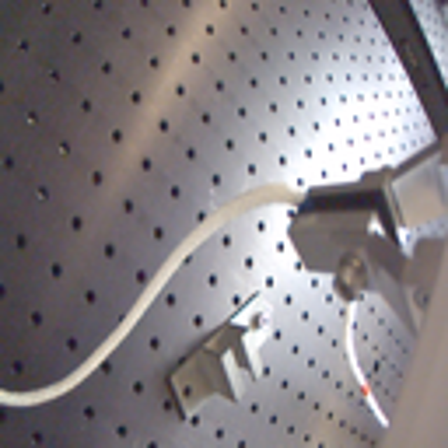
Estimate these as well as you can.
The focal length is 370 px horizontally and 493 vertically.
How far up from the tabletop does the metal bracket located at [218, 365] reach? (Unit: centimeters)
2.9
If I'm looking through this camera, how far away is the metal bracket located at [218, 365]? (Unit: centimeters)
23.5
